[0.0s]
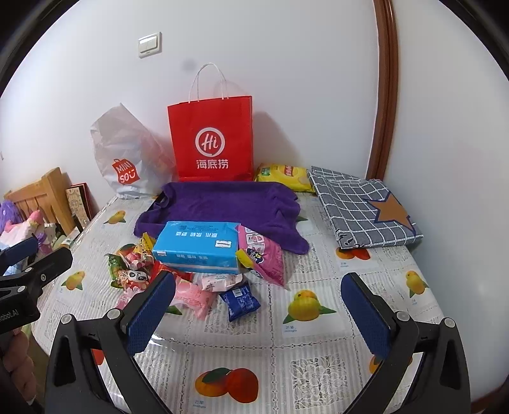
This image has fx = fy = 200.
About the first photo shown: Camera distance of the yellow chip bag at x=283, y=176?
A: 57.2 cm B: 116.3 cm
A
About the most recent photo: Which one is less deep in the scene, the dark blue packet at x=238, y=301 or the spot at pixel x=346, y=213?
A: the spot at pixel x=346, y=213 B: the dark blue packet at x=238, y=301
B
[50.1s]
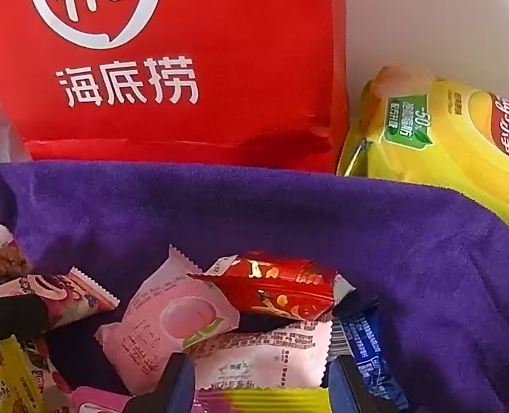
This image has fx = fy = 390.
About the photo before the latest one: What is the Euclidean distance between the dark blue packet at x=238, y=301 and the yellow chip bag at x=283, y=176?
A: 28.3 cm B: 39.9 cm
B
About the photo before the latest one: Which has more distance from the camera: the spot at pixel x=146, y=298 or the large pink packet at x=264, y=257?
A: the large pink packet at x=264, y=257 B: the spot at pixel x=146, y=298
A
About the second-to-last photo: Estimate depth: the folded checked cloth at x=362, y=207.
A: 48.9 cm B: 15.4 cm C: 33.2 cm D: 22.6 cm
A
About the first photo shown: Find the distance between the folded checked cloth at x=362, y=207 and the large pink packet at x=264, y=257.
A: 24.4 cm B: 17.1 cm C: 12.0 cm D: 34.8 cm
D
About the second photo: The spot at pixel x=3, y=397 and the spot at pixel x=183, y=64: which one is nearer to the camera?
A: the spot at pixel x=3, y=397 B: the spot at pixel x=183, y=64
A
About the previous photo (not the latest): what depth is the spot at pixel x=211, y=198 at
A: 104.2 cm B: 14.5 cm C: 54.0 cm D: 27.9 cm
C
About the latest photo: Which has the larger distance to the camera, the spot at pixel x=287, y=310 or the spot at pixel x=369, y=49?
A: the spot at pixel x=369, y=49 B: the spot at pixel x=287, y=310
A
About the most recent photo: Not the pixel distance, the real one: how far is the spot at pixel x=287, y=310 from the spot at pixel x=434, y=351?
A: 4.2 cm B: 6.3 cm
B
